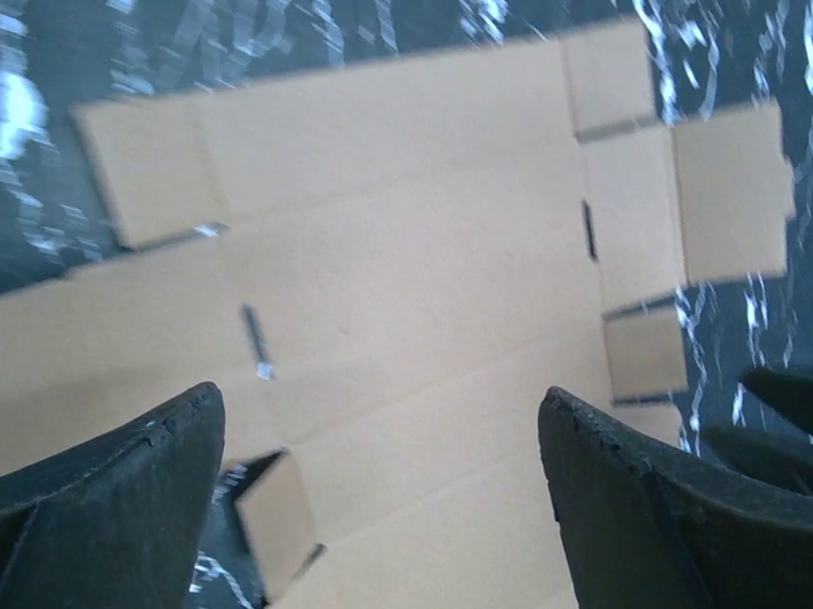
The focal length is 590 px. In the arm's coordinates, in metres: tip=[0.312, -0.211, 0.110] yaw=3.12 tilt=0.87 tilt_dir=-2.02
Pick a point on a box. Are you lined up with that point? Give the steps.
Box: at (460, 201)
Where the gripper would land if it went straight down: (277, 349)
Gap right in the image ≈ 0.084 m
Gap up in the image ≈ 0.062 m
Image right, in the arm's axes = (cos(yaw), sin(yaw)) = (cos(3.12), sin(3.12)) = (-1.000, 0.022)
Image up, in the arm's axes = (-sin(yaw), cos(yaw)) = (-0.022, -1.000)
Move = gap right × image right + gap up × image up = 0.084 × (-1.000, 0.022) + 0.062 × (-0.022, -1.000) = (-0.085, -0.060) m
Goal = tip + move = (0.312, -0.211) + (-0.085, -0.060) = (0.227, -0.271) m
Length of the move = √((-0.085)² + (-0.060)²) = 0.104 m
Lined up (within 0.02 m)? 0.104 ≥ 0.02, so no
